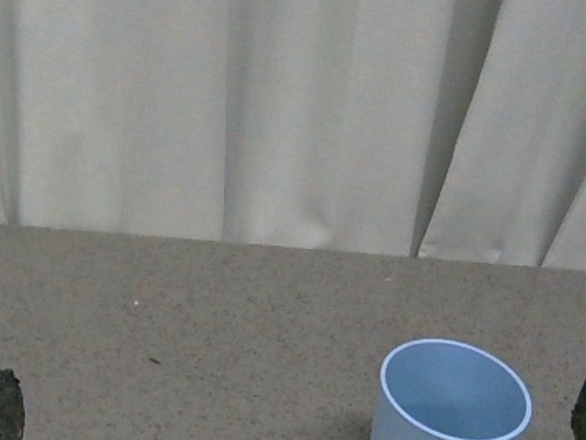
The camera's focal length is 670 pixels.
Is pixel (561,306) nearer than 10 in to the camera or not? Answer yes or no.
No
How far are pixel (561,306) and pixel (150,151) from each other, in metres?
roughly 0.405 m
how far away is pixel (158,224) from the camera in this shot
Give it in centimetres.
Maybe 64.8 cm.
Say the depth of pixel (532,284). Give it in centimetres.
About 65.4 cm.
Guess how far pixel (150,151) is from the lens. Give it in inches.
That's 23.9 in.
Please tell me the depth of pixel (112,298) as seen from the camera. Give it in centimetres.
Roughly 55.5 cm.
